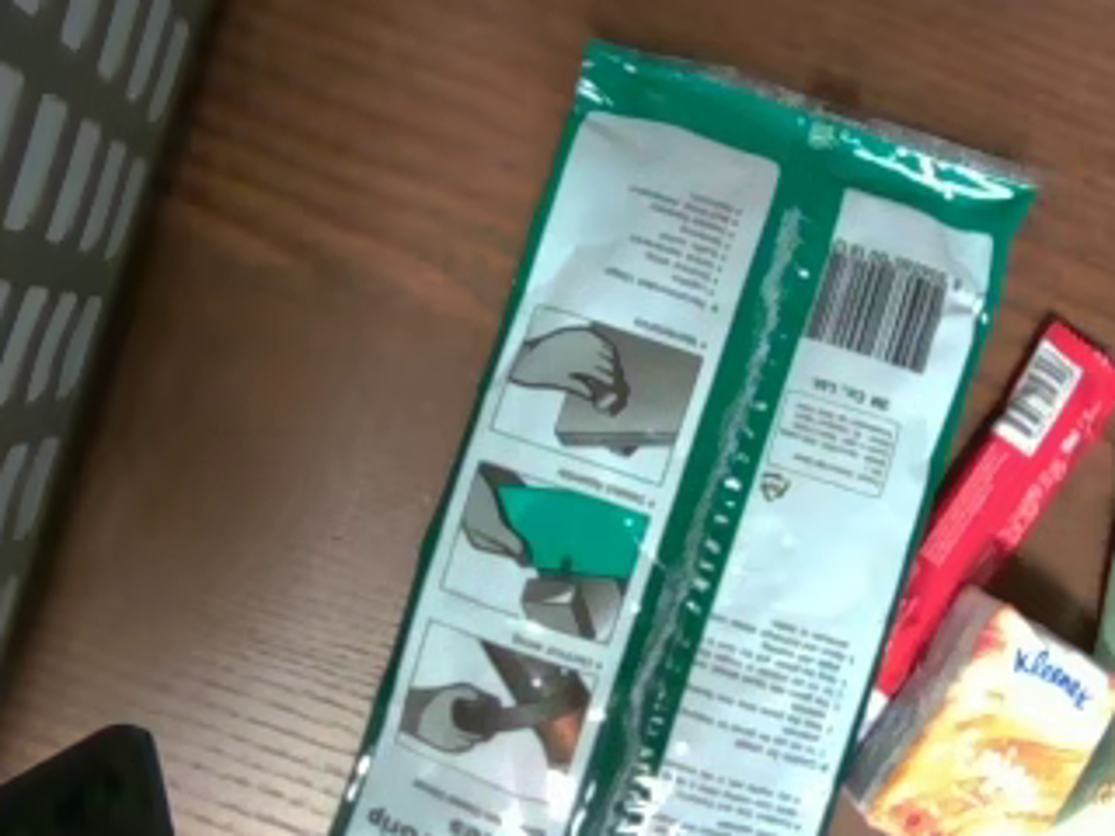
> Is the barcode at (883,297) less broad than 2cm? Write 1 for yes and 0 for no.
0
> which way should the barcode move sideways to be horizontally centered in the image? one word please.
Left
> Toward the green packet at (757,287), how far does the barcode at (883,297) need to go in each camera direction: left/right, up/down, forward/back? No need to be exact.
Left by 4cm, up by 0cm, back by 0cm
